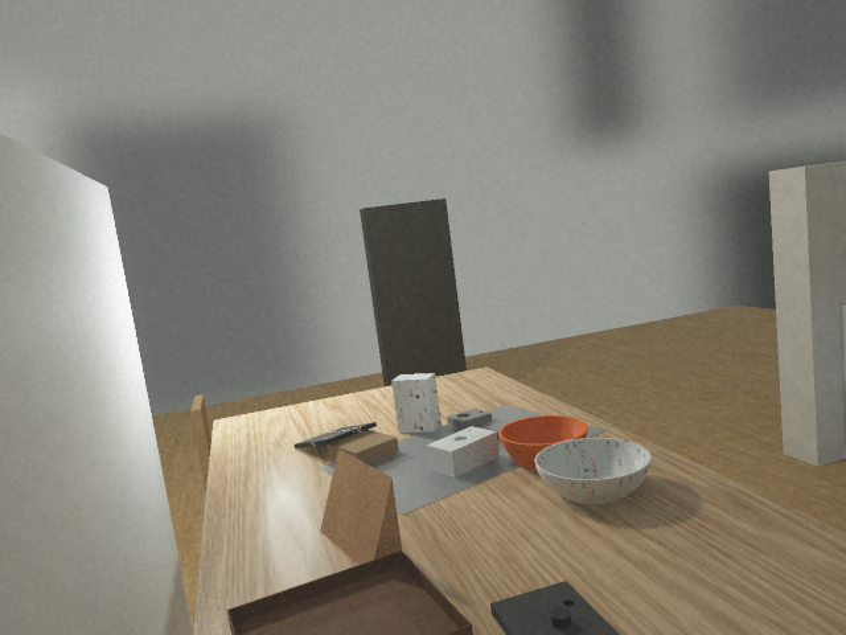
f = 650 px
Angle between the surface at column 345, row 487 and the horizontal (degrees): 67
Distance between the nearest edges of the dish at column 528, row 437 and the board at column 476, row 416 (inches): 5.7
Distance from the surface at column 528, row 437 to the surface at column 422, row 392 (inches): 8.6
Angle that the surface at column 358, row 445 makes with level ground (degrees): 2
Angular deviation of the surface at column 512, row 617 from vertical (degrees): 89
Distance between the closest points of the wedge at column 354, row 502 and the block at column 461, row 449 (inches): 6.8
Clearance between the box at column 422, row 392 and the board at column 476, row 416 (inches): 0.5
